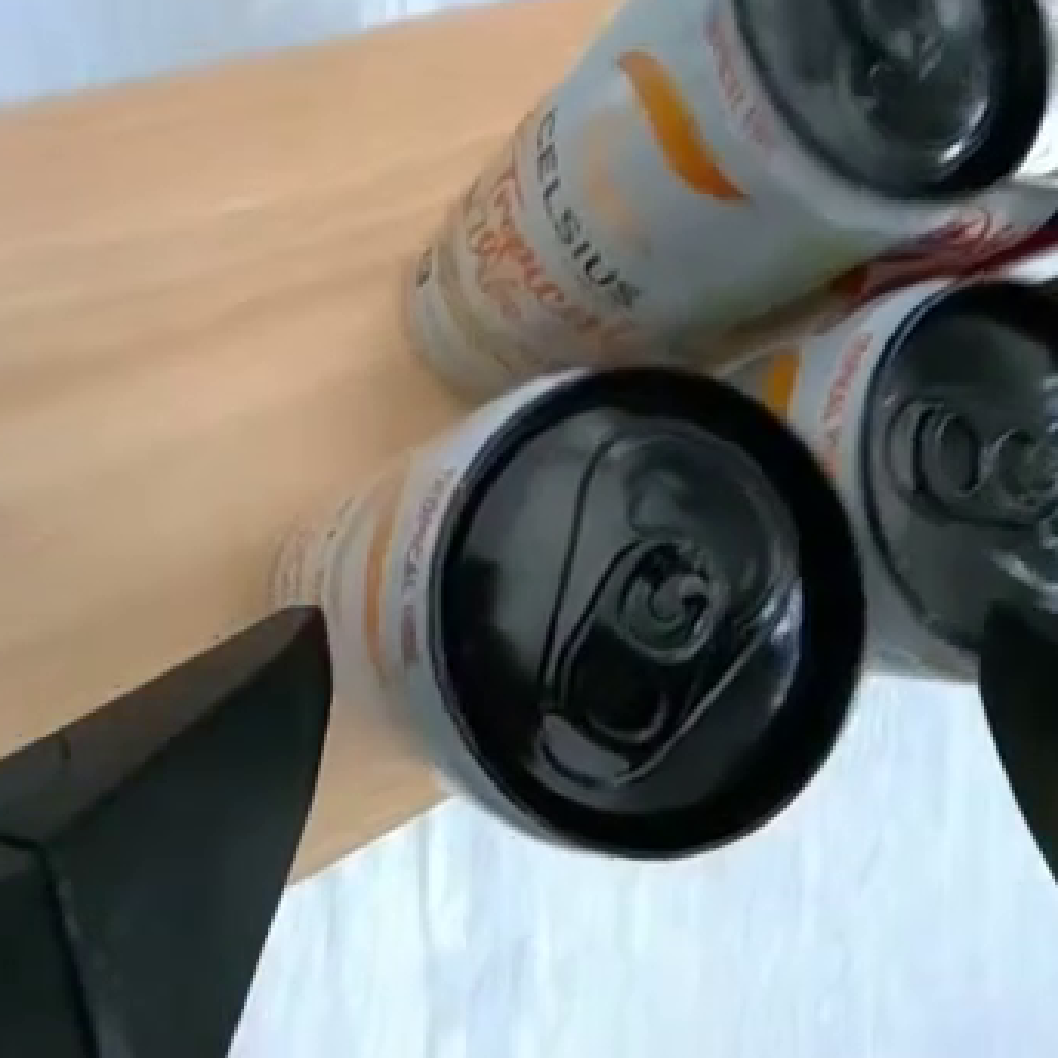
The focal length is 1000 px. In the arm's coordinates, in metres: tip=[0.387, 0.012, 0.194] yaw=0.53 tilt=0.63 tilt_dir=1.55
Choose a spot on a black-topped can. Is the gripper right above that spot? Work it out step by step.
Black-topped can: at (627, 603)
Where the gripper would land: (647, 660)
Offset right in the picture ≈ -0.002 m
Offset up in the picture ≈ 0.007 m
Picture right, in the arm's axes = (cos(yaw), sin(yaw)) = (cos(0.53), sin(0.53)) = (0.863, 0.506)
Picture up, in the arm's axes = (-sin(yaw), cos(yaw)) = (-0.506, 0.863)
Move = offset right × picture right + offset up × picture up = -0.002 × (0.863, 0.506) + 0.007 × (-0.506, 0.863) = (-0.005, 0.005) m
Target = tip + move = (0.387, 0.012) + (-0.005, 0.005) = (0.382, 0.017) m
Distance to move = √((-0.005)² + 0.005²) = 0.007 m
Lined up (within 0.02 m)? 0.007 < 0.02, so yes
